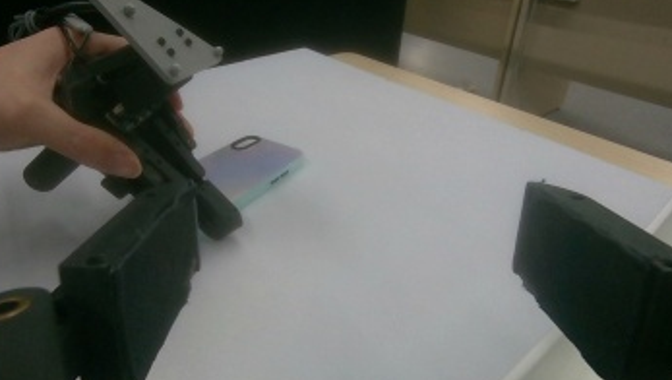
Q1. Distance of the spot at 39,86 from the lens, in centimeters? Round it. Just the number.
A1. 22

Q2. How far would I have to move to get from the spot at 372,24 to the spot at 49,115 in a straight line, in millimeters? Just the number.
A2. 1424

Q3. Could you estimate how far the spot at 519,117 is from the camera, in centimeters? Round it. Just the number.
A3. 54

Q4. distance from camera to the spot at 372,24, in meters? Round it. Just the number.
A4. 1.49

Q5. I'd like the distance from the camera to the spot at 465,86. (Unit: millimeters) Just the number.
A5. 2366

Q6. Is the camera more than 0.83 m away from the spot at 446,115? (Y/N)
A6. N

